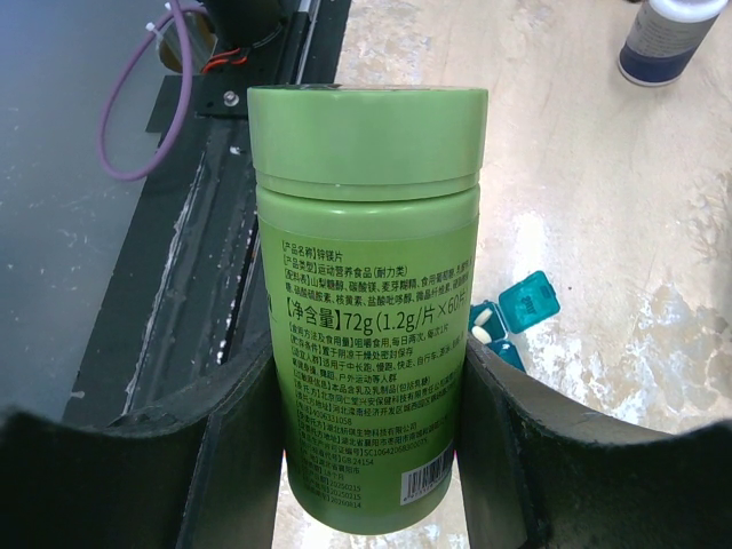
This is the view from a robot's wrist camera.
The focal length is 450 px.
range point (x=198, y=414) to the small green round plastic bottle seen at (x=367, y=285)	3.7cm
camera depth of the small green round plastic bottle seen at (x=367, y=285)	8.5cm
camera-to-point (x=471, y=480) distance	11.2cm
